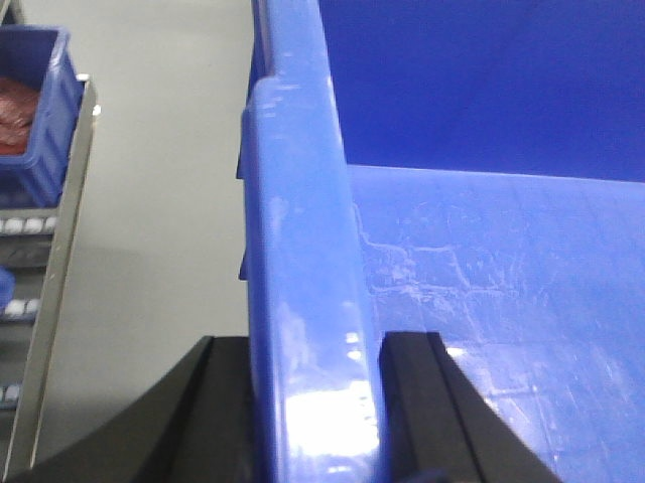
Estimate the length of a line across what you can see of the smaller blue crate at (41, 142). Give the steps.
Real size ≈ 37.1 cm
Edges: (41, 26), (41, 206)
Size in pixels = 206 − 26 = 180 px
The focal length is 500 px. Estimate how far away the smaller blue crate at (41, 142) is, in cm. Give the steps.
Depth = focal length × real size ÷ size in pixels = 500 × 37.1 ÷ 180 = 103.1 cm
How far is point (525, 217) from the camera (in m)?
0.332
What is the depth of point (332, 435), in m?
0.081
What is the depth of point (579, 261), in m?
0.336
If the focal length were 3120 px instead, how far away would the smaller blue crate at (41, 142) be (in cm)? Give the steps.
Depth = focal length × real size ÷ size in pixels = 3120 × 37.1 ÷ 180 = 643.1 cm
